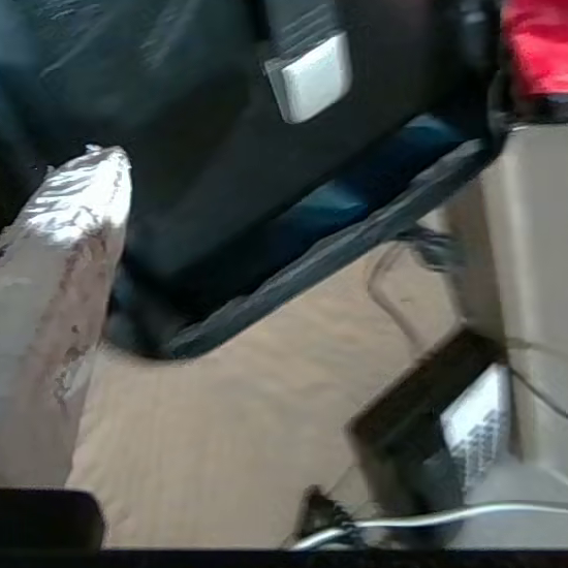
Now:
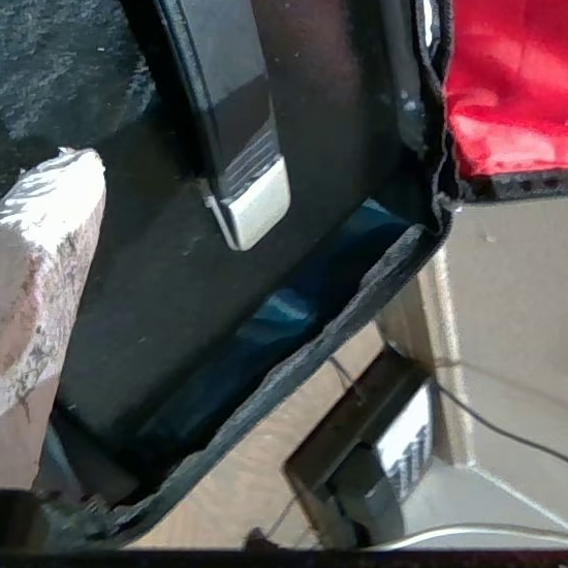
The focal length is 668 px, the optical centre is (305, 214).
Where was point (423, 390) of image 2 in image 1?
[495, 371]
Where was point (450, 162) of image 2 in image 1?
[507, 80]
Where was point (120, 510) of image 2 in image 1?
[161, 328]
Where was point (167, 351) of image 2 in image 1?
[222, 211]
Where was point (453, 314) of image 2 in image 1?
[529, 289]
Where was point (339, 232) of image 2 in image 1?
[395, 137]
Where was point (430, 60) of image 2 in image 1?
out of view
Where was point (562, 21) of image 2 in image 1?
out of view
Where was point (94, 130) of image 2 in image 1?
out of view
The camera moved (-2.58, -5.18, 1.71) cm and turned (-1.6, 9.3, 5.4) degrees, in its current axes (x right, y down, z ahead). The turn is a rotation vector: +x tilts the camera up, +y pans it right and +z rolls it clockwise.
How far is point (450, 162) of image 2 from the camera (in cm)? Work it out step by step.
Match in image 1: (507, 80)
Lens distortion: small
Without the rotation = (507, 80) rotated by (1.6, -9.3, -5.4) degrees = (380, 52)
Shift in y = 52 - 162 = -110 px
Pixels from centre = 52 - 214 = -162 px
Depth = (focal length × move down - pixels from centre × move ahead) / shift = (668 × (-5.18) - (-162) × 1.71) / (-110) = (-3460.24 - (-277.02)) / (-110) = -3183.22 / (-110) = 28.9 cm
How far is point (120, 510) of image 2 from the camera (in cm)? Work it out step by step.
Match in image 1: (161, 328)
Lens distortion: small
Without the rotation = (161, 328) rotated by (1.6, -9.3, -5.4) degrees = (55, 333)
Shift in y = 333 - 510 = -177 px
Pixels from centre = 333 - 214 = 119 px
Depth = (focal length × move down - pixels from centre × move ahead) / shift = (668 × (-5.18) - 119 × 1.71) / (-177) = (-3460.24 - 203.49) / (-177) = -3663.73 / (-177) = 20.7 cm
